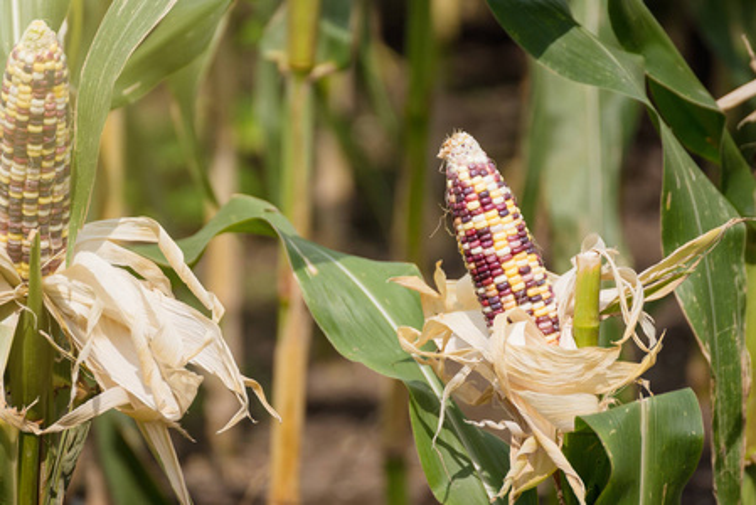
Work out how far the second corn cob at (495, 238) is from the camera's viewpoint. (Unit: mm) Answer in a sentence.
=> Judging by eye, the second corn cob at (495, 238) is 1005 mm from the camera.
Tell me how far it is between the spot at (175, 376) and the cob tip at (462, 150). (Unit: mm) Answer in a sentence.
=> Measured in 3D, the distance from the spot at (175, 376) to the cob tip at (462, 150) is 246 mm.
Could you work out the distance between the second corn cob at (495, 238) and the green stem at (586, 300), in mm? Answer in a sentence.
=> Taking depth into account, the second corn cob at (495, 238) and the green stem at (586, 300) are 76 mm apart.
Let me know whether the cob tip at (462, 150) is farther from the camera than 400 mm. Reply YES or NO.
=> YES.
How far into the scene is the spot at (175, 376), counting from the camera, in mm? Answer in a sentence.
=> From the lens, the spot at (175, 376) is about 1016 mm away.
